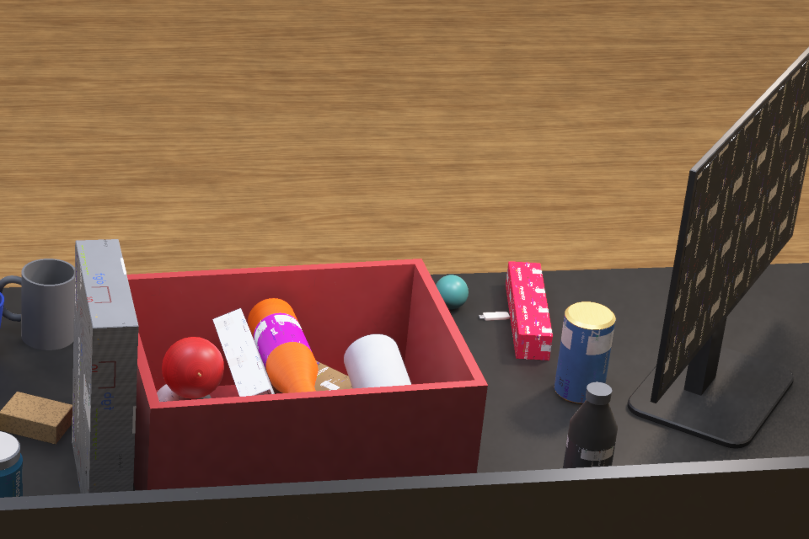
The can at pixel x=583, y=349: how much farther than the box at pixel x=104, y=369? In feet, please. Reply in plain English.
1.3 feet farther.

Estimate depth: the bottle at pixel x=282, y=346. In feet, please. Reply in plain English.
I'd say 8.9 feet.

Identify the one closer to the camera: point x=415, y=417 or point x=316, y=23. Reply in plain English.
That would be point x=415, y=417.

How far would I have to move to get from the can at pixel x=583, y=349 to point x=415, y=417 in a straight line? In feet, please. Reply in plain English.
Best guess: 1.1 feet.

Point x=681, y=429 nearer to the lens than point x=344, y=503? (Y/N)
N

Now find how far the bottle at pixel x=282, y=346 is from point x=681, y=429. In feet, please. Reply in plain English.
I get 1.8 feet.

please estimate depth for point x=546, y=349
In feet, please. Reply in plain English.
Looks like 9.9 feet.

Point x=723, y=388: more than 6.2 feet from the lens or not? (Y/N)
Y

